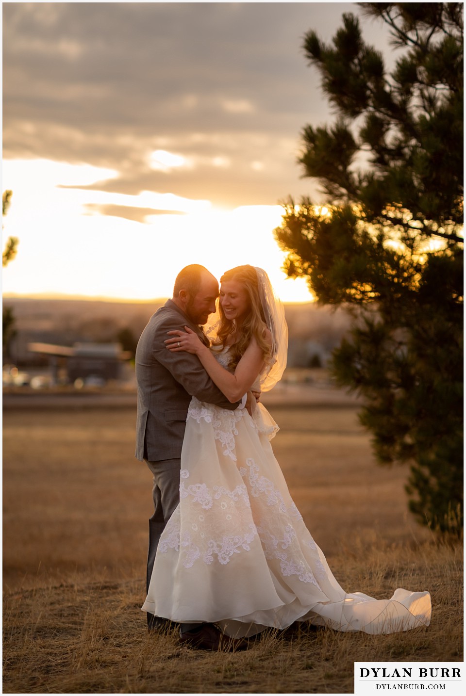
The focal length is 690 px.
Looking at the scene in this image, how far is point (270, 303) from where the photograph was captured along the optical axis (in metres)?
4.52

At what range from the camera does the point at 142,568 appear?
303 inches

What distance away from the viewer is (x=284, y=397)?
70.6 metres

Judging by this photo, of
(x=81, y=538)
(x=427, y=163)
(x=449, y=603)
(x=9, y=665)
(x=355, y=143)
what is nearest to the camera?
(x=9, y=665)

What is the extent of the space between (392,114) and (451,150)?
156 centimetres

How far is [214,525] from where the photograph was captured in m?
4.24

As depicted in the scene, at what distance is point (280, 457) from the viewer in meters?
30.2

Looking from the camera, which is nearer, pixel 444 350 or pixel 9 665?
pixel 9 665

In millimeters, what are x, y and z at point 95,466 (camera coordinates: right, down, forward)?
(-5612, 4867, 28078)

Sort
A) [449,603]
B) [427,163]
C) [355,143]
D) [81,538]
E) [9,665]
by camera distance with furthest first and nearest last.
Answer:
[81,538], [355,143], [427,163], [449,603], [9,665]

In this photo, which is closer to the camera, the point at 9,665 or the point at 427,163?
the point at 9,665

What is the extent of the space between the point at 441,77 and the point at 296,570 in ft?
17.8

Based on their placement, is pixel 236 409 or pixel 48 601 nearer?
pixel 236 409

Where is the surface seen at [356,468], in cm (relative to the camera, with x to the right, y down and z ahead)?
(501, 490, 2783)

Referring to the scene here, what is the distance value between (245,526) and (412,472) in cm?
571

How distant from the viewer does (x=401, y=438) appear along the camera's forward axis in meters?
8.20

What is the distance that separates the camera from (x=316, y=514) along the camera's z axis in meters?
18.5

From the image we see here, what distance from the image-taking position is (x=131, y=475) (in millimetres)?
26375

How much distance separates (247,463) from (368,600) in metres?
1.21

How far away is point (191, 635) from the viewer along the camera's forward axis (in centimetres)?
417

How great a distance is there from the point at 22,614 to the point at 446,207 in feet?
17.6

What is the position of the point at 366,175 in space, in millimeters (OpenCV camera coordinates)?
(1494, -1925, 7664)

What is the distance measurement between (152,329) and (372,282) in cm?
319
